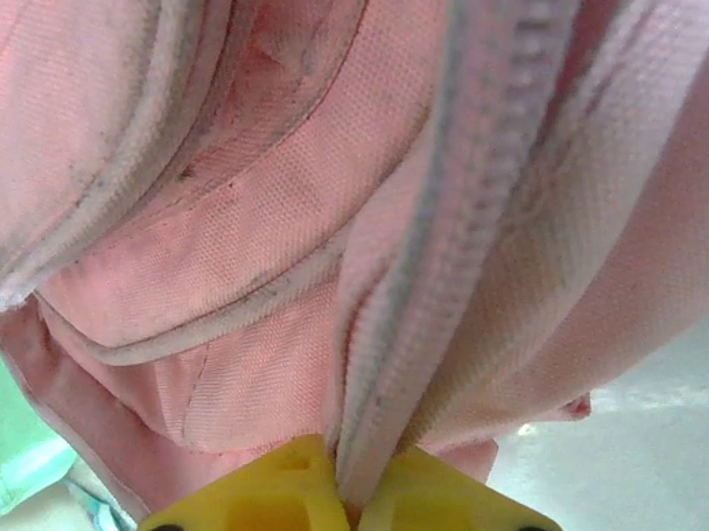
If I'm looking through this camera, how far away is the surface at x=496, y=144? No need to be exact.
~2 in
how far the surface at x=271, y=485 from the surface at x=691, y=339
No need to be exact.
~3 in
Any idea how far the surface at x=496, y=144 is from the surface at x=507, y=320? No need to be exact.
~1 in
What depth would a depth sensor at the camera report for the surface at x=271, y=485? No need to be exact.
~3 in
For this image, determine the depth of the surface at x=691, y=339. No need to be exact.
~4 in
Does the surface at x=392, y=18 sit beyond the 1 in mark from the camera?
Yes
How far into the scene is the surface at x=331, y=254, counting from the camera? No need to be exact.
~4 in
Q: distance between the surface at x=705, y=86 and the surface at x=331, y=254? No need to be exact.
~2 in
